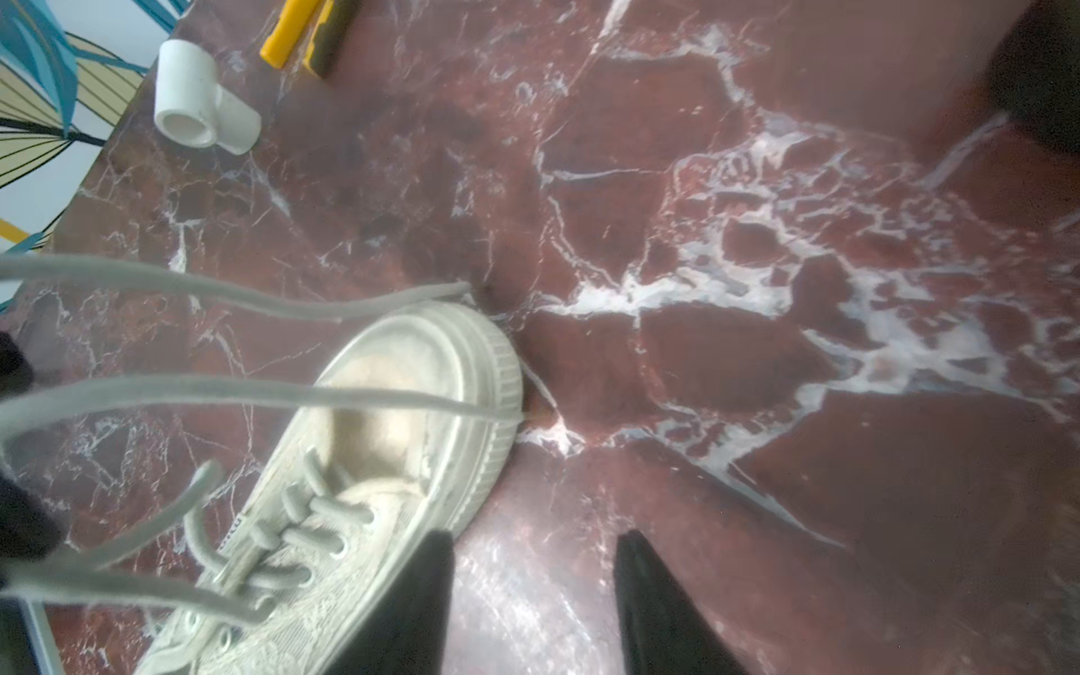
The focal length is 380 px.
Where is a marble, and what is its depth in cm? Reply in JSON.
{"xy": [737, 202], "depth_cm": 17.7}
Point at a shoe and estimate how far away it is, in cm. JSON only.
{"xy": [414, 397], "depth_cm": 15.8}
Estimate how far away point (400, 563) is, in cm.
15.5
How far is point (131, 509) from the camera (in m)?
0.275
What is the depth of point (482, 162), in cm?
23.1
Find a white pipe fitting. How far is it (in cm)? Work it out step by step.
Location: (200, 116)
Opposite edges: (200, 147), (214, 63)
Size in pixels = sqrt((214 - 200)^2 + (147 - 63)^2) = 85 px
Actual size ≈ 6.2 cm
Distance from the camera = focal length * actual size / size in pixels = 380 * 6.2 / 85 = 27.7 cm
